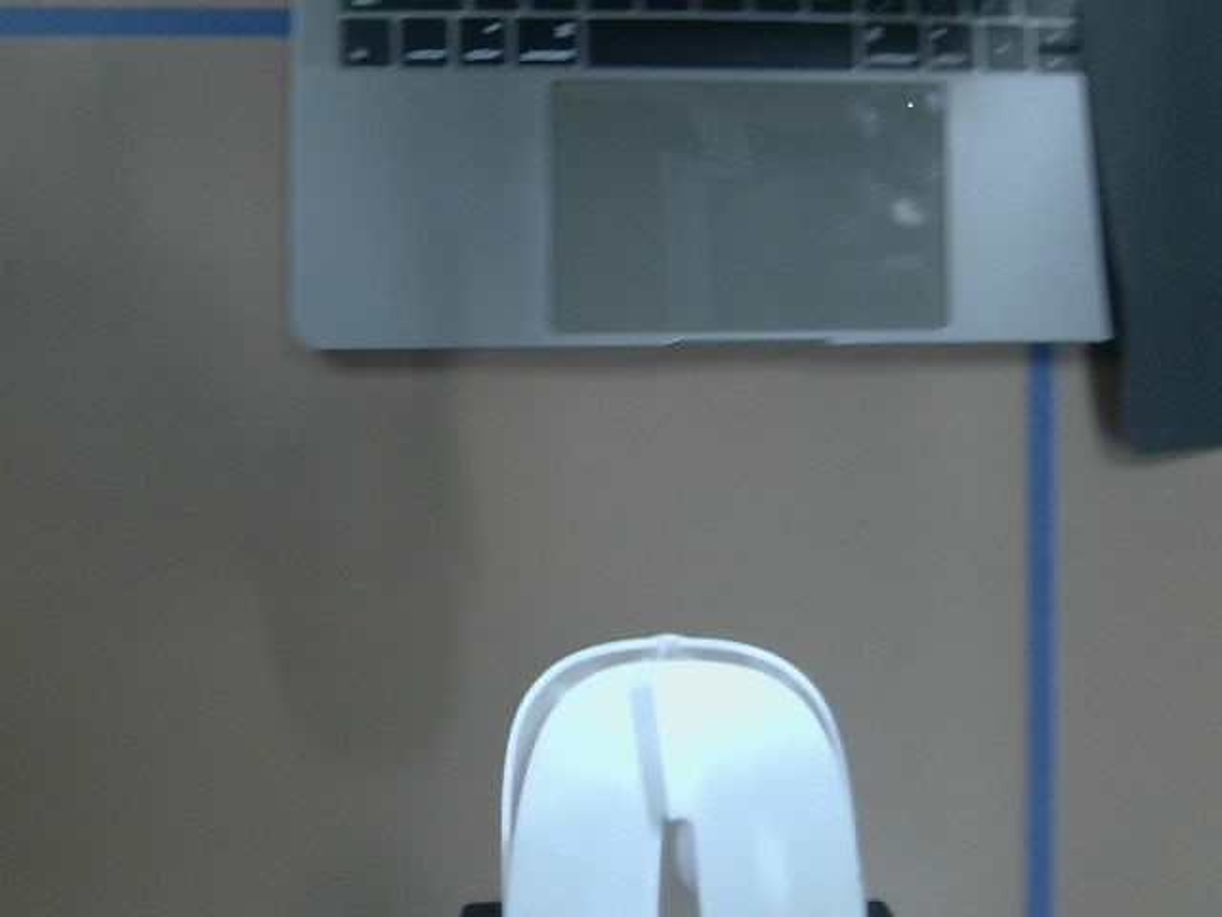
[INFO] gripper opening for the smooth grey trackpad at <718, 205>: 8.5 centimetres
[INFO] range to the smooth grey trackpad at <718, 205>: 30.1 centimetres
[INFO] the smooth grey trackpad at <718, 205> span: 13.4 centimetres
